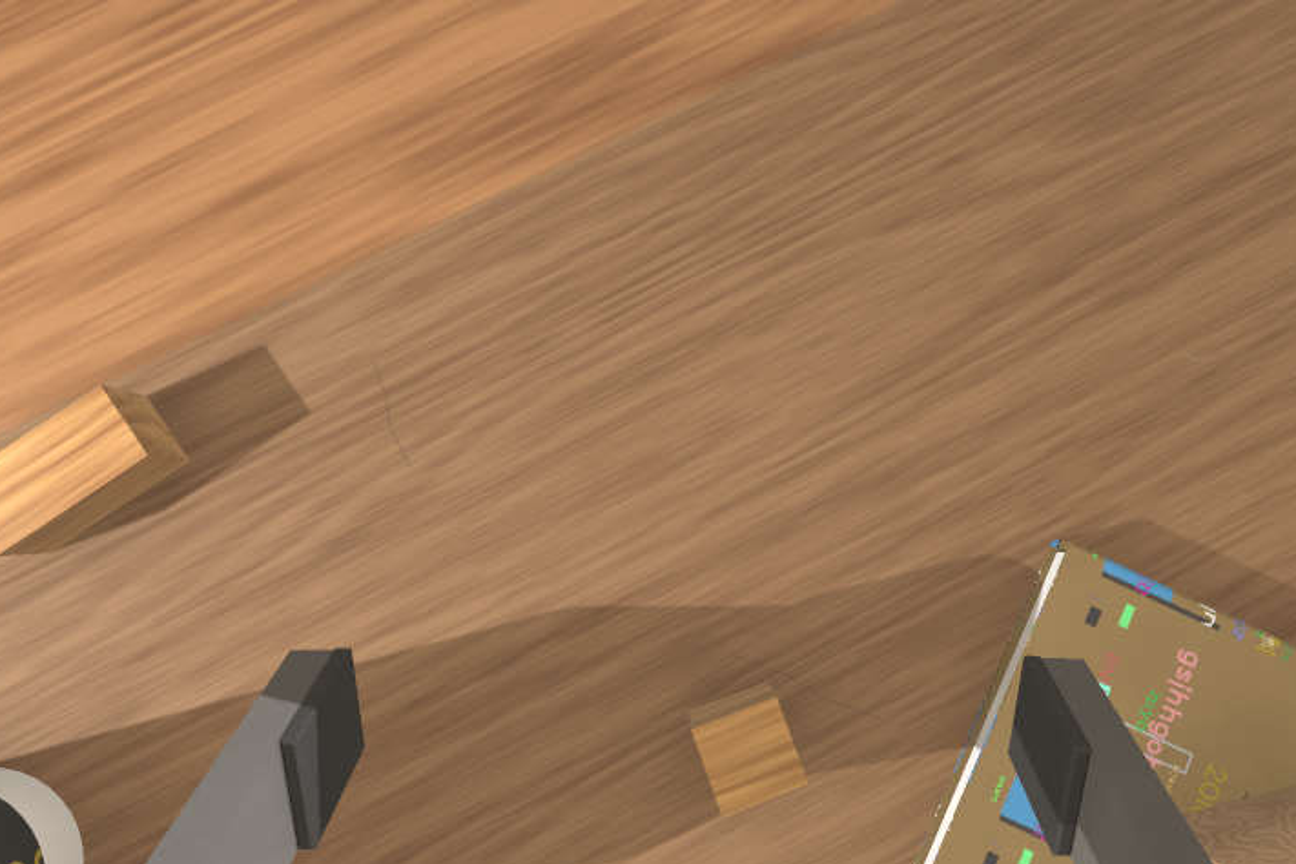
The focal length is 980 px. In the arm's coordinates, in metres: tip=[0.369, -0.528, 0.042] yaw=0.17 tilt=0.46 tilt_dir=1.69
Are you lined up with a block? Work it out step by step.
Block: at (68, 473)
Spot straight below the gripper: (678, 616)
Error right in the image ≈ -0.146 m
Error up in the image ≈ 0.034 m
Image right, in the arm's axes = (cos(yaw), sin(yaw)) = (cos(0.17), sin(0.17)) = (0.986, 0.169)
Image up, in the arm's axes = (-sin(yaw), cos(yaw)) = (-0.169, 0.986)
Move = error right * image right + error up * image up = -0.146 * (0.986, 0.169) + 0.034 * (-0.169, 0.986) = (-0.150, 0.009) m
New position = tip + move = (0.369, -0.528) + (-0.150, 0.009) = (0.219, -0.519) m
Length of the move = sqrt((-0.150)^2 + 0.009^2) = 0.150 m
Lined up (within 0.02 m)? 0.150 >= 0.02, so no
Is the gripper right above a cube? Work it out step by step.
Cube: at (746, 748)
Spot straight below the gripper: (678, 616)
Error right in the image ≈ 0.016 m
Error up in the image ≈ -0.028 m
Image right, in the arm's axes = (cos(yaw), sin(yaw)) = (cos(0.17), sin(0.17)) = (0.986, 0.169)
Image up, in the arm's axes = (-sin(yaw), cos(yaw)) = (-0.169, 0.986)
Move = error right * image right + error up * image up = 0.016 * (0.986, 0.169) + (-0.028) * (-0.169, 0.986) = (0.021, -0.025) m
New position = tip + move = (0.369, -0.528) + (0.021, -0.025) = (0.390, -0.553) m
Length of the move = sqrt(0.021^2 + (-0.025)^2) = 0.033 m
Lined up (within 0.02 m)? 0.033 >= 0.02, so no
